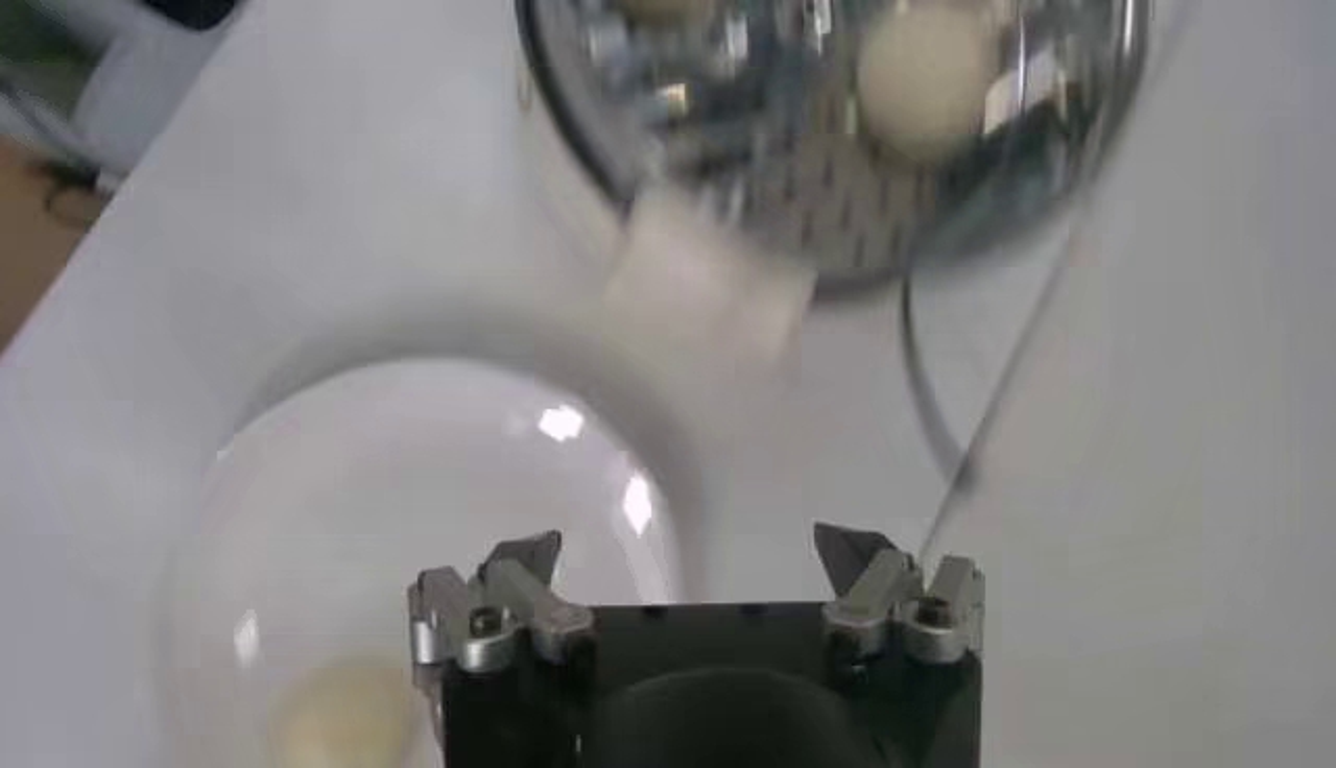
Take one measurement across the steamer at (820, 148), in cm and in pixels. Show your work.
Physical span ≈ 25.2 cm
Endpoints: (568, 148), (1107, 148)
Span in the image = 1107 − 568 = 539 px
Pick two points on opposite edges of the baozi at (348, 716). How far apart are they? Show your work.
Physical span ≈ 7.7 cm
Endpoints: (280, 716), (412, 716)
Span in the image = 412 − 280 = 132 px
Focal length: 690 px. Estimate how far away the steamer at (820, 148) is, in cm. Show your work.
Depth = focal length × physical span ÷ span in the image = 690 × 25.2 ÷ 539 = 32.3 cm
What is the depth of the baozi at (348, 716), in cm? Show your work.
Depth = focal length × physical span ÷ span in the image = 690 × 7.7 ÷ 132 = 40.2 cm
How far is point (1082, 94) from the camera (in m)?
0.327
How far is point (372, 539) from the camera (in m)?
0.433
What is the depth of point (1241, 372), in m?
0.630
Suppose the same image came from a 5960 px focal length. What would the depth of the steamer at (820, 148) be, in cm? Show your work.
Depth = focal length × physical span ÷ span in the image = 5960 × 25.2 ÷ 539 = 278.6 cm
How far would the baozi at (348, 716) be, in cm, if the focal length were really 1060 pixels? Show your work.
Depth = focal length × physical span ÷ span in the image = 1060 × 7.7 ÷ 132 = 61.8 cm
